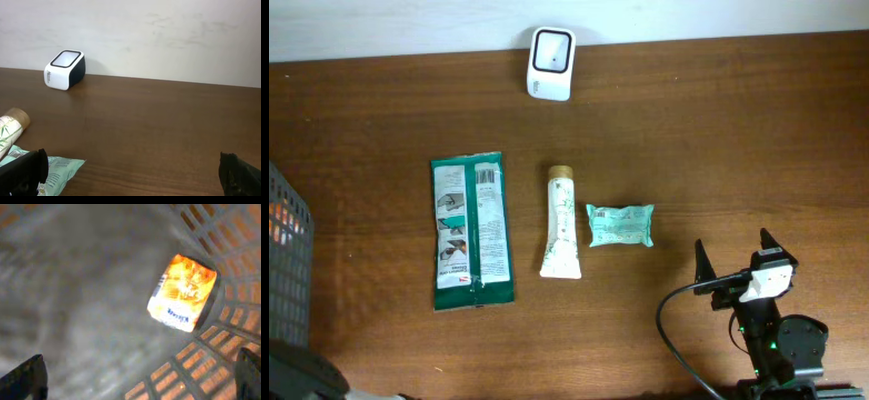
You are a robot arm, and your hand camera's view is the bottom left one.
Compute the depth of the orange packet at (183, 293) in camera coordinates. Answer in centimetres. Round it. 26 centimetres or so.
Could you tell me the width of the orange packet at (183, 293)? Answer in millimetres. It's about 56 millimetres across.
